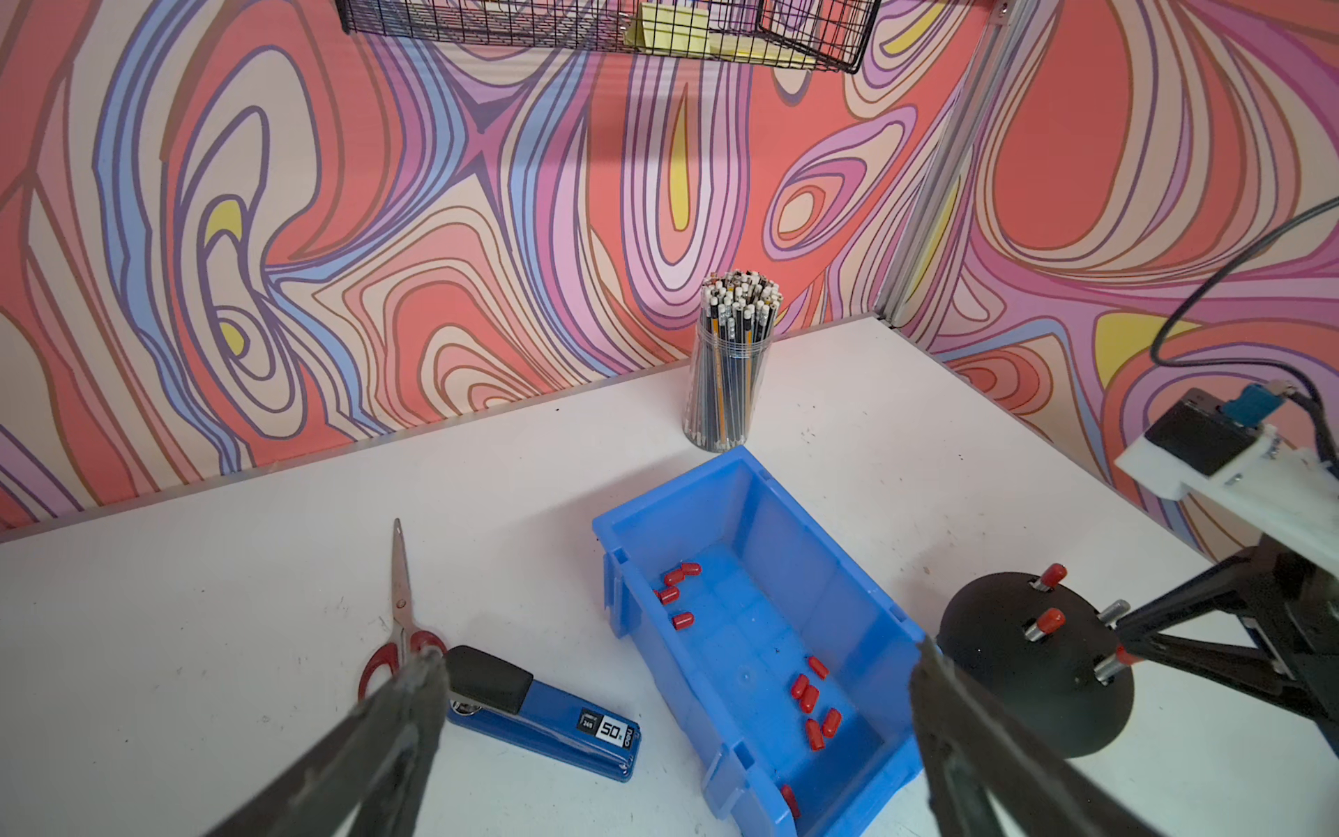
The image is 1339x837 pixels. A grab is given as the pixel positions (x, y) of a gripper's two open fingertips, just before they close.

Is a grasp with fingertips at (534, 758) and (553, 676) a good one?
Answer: Yes

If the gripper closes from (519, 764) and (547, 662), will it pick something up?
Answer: Yes

